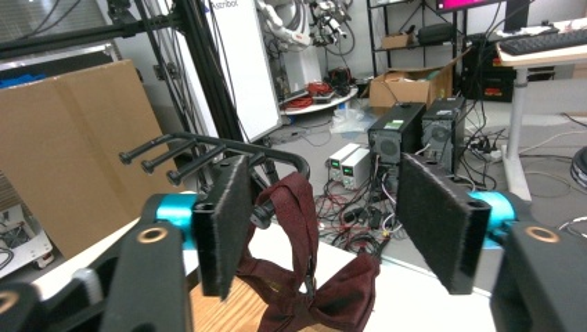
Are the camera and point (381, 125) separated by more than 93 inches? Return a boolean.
False

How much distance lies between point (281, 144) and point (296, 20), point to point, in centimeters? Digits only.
110.3

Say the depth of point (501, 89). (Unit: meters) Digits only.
2.213

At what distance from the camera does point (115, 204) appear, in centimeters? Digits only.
168.1

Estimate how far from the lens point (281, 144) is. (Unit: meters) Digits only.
2.465

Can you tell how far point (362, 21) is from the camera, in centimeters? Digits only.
300.6

